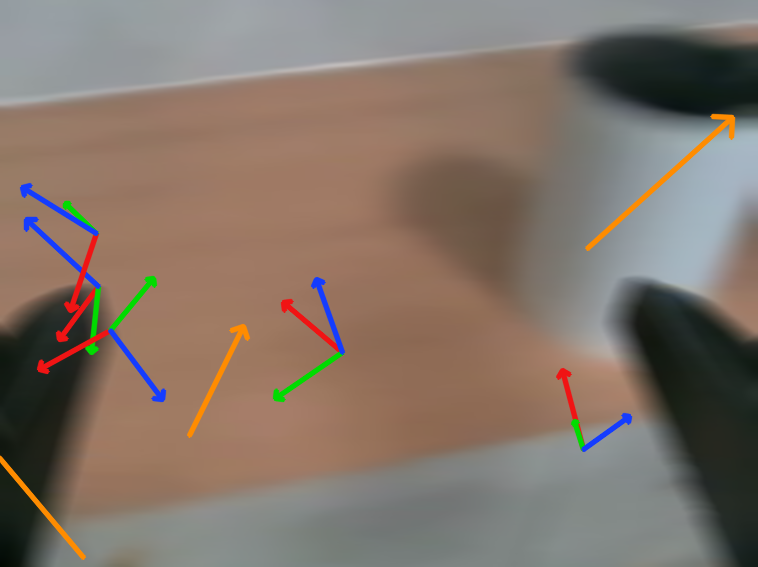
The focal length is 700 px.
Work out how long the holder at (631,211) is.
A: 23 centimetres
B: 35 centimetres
A: 23 centimetres
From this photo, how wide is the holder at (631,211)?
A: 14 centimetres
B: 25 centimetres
A: 14 centimetres
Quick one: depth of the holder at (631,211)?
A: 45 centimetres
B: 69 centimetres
A: 45 centimetres
